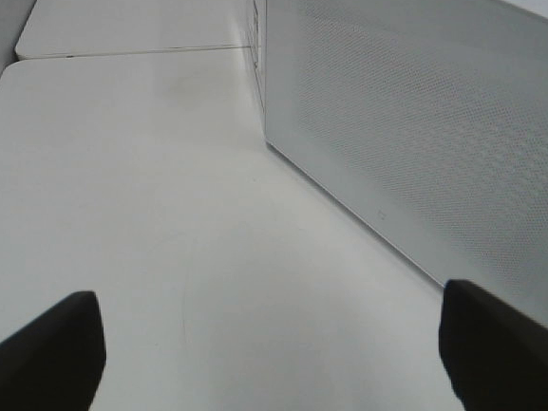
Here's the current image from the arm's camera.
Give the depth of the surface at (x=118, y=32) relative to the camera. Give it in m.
0.732 m
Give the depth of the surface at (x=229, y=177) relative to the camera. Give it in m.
0.520 m
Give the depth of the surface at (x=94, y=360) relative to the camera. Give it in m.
0.115 m
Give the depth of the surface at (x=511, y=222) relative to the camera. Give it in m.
0.327 m
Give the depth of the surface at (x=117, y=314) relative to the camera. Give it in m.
0.405 m
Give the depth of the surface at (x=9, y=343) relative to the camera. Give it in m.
0.092 m
